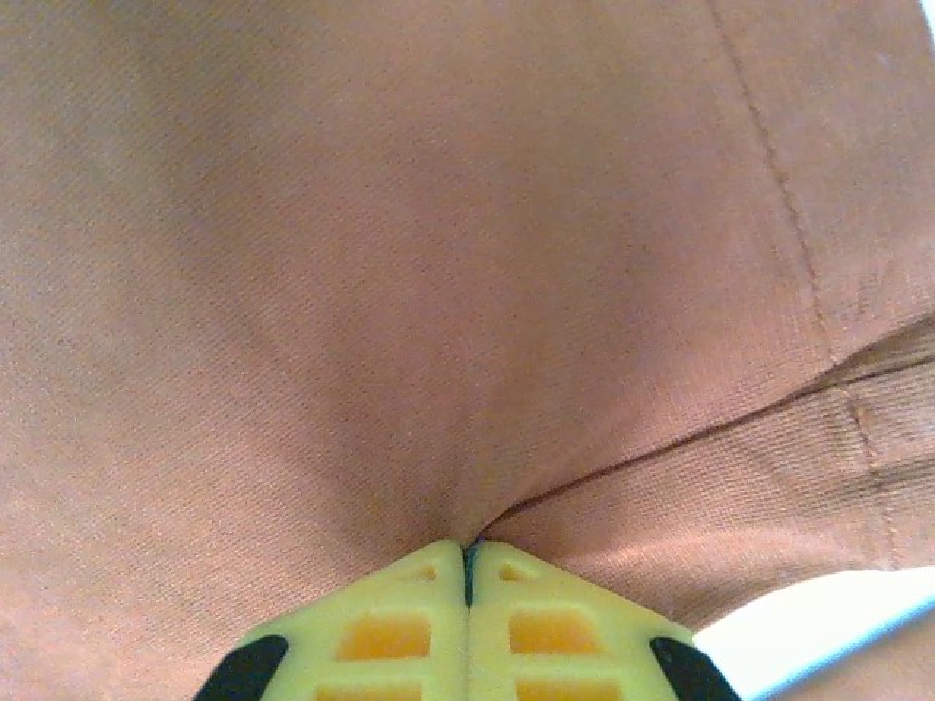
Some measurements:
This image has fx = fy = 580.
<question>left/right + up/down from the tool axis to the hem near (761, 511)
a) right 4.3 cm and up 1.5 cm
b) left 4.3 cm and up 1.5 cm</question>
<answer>a) right 4.3 cm and up 1.5 cm</answer>
